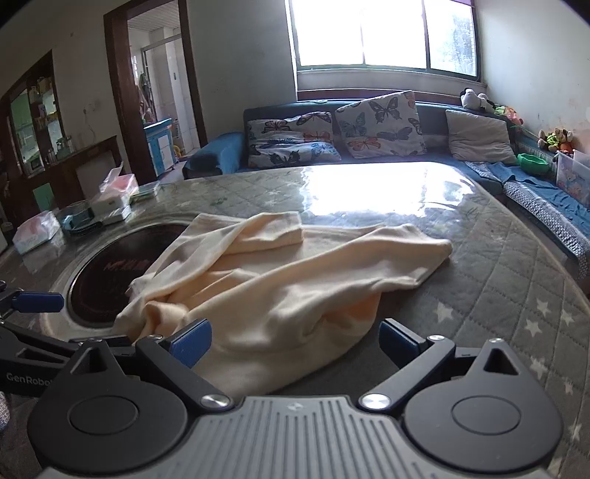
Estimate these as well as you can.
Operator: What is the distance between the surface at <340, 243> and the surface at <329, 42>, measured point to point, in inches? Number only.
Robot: 111.3
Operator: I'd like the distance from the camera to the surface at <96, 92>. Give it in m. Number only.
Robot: 1.728
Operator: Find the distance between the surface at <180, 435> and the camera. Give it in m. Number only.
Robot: 0.043
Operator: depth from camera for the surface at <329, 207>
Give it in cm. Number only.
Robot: 41.8
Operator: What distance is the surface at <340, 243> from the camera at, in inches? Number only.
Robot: 12.6
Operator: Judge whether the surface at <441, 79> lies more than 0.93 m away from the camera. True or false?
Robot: true
